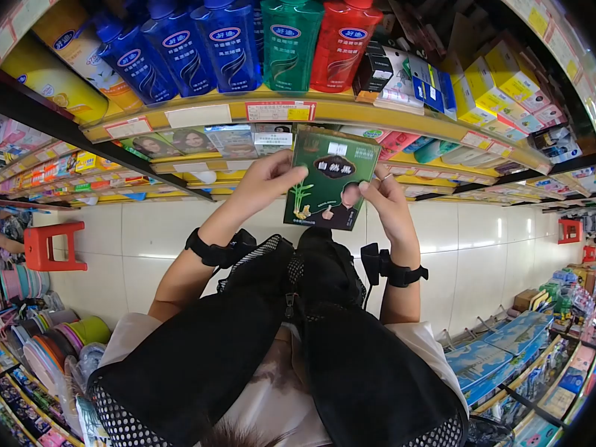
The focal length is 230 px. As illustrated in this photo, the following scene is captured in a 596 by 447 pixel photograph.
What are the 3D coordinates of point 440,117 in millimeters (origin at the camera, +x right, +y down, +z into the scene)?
(231, -167, 285)

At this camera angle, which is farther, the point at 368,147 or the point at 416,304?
the point at 416,304

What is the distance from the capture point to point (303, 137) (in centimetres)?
24.3

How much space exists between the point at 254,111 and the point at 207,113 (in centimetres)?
6.7

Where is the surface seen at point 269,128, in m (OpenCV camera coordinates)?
(-0.057, -0.196, 0.445)

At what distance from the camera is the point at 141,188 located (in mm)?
753

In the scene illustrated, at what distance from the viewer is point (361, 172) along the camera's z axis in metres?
0.267

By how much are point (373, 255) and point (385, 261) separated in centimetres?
2.1

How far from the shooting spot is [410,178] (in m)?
0.839

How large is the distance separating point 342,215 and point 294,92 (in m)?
0.176

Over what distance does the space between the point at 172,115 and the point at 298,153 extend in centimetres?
19.1

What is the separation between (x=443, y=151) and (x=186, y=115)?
1.810 ft

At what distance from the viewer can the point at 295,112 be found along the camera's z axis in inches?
11.40

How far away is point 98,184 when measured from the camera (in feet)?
2.169

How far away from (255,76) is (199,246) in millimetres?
231

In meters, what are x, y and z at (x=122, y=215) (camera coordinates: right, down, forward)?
(-1.116, -0.045, 1.150)

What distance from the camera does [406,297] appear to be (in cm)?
31.1

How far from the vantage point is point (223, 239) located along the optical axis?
291 millimetres

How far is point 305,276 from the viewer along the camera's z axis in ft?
1.321
